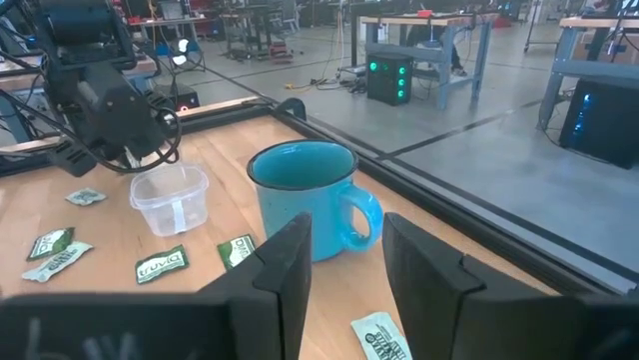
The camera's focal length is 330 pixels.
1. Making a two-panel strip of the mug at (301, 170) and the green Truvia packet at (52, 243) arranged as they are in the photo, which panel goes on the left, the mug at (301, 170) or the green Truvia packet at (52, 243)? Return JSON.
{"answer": "the green Truvia packet"}
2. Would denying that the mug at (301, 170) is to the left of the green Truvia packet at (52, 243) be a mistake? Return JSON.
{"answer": "no"}
